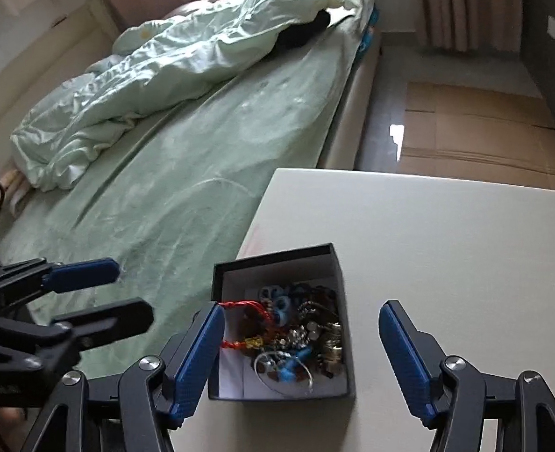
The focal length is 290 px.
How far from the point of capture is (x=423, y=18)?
1028 mm

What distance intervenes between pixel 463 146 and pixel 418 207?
777 mm

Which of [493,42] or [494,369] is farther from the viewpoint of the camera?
[493,42]

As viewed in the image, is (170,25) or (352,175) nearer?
(352,175)

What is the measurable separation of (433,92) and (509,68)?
571mm

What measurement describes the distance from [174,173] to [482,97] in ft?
4.00

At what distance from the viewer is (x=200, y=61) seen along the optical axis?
1.971 feet

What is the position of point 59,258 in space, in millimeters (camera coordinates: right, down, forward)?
(-468, 66, 481)

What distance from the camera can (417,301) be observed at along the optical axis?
0.22 meters

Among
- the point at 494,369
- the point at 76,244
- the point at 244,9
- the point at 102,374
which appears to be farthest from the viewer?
the point at 244,9

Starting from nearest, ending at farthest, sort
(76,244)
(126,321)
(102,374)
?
(126,321), (102,374), (76,244)

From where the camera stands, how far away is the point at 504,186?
0.24 metres

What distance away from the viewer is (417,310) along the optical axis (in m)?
0.22

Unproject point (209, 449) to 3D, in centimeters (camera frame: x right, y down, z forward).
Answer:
(-6.7, 20.4, 20.1)

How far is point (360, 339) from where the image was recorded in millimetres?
222

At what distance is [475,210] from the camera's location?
0.24 meters

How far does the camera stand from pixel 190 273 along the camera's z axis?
0.33 m

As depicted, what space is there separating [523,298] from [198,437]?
324 millimetres

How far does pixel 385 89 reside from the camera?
3.697ft

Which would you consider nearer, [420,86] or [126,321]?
[126,321]

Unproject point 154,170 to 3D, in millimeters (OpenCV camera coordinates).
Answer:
(-229, -103, 493)

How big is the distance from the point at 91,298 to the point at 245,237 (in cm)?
26.7

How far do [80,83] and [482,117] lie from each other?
171.4 cm
